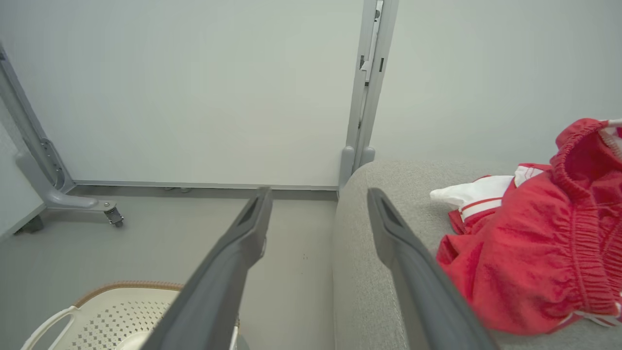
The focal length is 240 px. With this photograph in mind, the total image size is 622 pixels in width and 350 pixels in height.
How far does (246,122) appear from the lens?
2.344ft

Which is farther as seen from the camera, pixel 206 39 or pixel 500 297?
pixel 206 39

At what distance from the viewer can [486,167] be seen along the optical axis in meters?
0.434

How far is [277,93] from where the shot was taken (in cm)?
67.4

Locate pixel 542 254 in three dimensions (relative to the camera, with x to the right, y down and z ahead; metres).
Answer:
(0.174, 0.060, 0.171)

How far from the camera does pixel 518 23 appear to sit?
1.933ft

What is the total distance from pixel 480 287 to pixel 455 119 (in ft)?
2.217

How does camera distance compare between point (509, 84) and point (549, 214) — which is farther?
point (509, 84)

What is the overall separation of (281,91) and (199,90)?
230mm

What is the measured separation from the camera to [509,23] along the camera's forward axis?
58.9 centimetres

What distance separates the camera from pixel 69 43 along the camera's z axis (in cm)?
58.0

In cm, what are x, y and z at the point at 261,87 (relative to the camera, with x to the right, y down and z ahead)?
(-13.6, -24.5, 66.4)

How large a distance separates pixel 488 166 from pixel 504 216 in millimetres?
302

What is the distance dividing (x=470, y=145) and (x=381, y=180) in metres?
0.546

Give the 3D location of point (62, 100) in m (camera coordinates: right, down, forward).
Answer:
(-0.720, -0.215, 0.655)

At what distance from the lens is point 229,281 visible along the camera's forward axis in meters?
0.069

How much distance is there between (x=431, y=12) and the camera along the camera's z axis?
1.896ft

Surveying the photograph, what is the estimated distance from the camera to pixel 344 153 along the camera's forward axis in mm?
767

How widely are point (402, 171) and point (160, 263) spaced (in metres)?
0.656

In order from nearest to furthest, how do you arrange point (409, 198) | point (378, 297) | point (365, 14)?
point (378, 297), point (409, 198), point (365, 14)

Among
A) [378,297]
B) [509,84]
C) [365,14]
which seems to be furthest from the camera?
[509,84]

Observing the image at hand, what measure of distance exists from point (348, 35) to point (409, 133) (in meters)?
0.344
